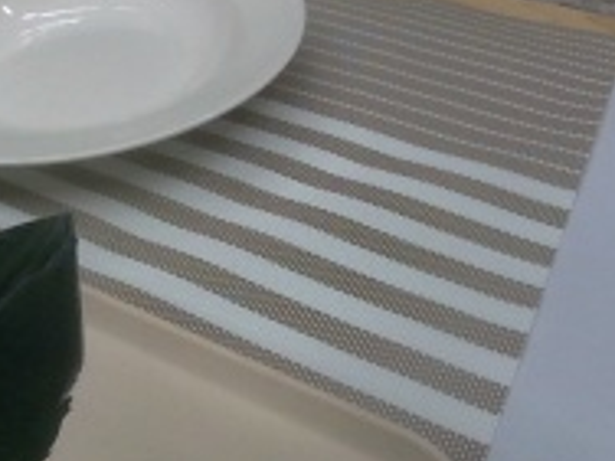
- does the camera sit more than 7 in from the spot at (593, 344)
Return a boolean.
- true
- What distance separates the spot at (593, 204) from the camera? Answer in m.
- Around 0.288 m.
